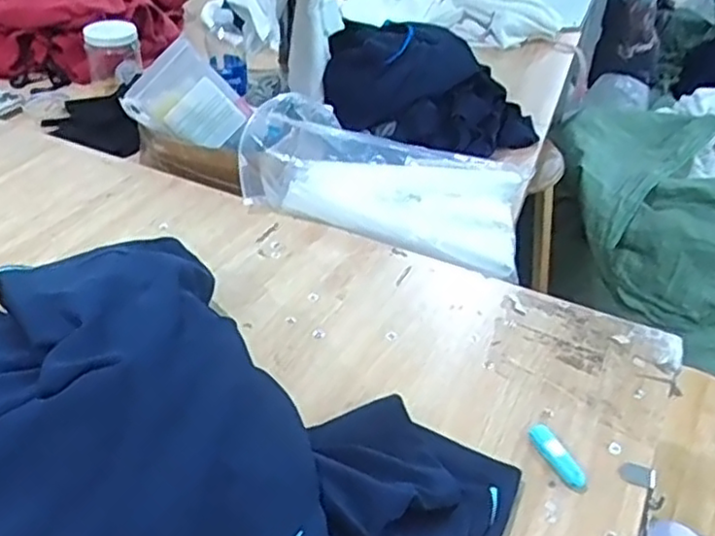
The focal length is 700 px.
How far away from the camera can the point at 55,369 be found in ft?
1.686

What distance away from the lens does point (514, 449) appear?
2.120ft

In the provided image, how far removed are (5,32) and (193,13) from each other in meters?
0.475

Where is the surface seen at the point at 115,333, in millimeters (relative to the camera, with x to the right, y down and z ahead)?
(-191, 52, 548)

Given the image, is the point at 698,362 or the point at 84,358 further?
the point at 698,362

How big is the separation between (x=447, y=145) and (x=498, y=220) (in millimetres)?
196

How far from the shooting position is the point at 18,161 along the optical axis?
1009 mm

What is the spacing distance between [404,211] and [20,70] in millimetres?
839

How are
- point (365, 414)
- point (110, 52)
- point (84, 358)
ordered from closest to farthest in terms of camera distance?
point (84, 358), point (365, 414), point (110, 52)

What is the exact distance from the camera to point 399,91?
42.87 inches

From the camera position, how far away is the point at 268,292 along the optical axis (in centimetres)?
80.2

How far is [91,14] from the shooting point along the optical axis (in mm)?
1272

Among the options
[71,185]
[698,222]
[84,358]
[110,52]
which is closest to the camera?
[84,358]

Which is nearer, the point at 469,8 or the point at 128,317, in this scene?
the point at 128,317

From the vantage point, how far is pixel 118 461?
0.464 meters

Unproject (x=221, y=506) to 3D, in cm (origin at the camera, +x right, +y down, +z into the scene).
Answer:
(-9.5, 16.5, 48.5)

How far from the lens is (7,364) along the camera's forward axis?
0.527m

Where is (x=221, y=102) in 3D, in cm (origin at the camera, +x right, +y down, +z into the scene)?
(-18.4, -22.5, 94.9)

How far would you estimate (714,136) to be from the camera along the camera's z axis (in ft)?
5.496

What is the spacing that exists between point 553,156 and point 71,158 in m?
0.866

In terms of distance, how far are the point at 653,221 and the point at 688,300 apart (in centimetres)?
19.7

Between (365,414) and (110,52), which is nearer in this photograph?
(365,414)

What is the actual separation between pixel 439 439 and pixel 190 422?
0.778 feet
